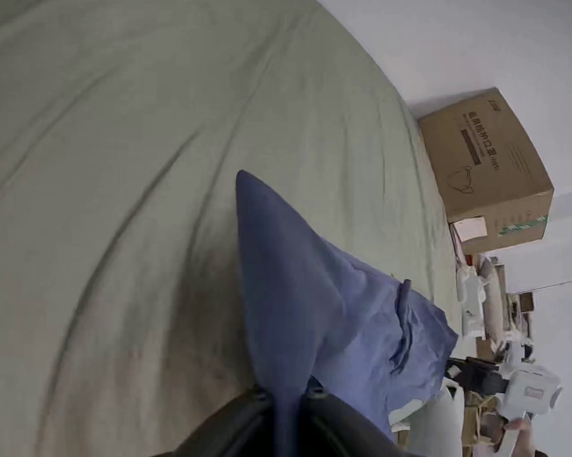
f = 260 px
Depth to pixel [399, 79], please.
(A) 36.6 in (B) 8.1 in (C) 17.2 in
(A)
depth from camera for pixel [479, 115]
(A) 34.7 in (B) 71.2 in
(A)
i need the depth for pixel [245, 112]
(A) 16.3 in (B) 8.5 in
(B)
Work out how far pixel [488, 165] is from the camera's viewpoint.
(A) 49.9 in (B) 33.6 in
(B)
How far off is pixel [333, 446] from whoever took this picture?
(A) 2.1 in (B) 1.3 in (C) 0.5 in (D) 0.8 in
(A)
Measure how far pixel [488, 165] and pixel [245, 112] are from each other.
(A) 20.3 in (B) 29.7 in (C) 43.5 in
(C)
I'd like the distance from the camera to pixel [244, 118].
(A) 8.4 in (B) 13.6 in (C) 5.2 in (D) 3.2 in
(A)
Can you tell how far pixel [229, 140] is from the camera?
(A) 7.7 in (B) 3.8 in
(A)
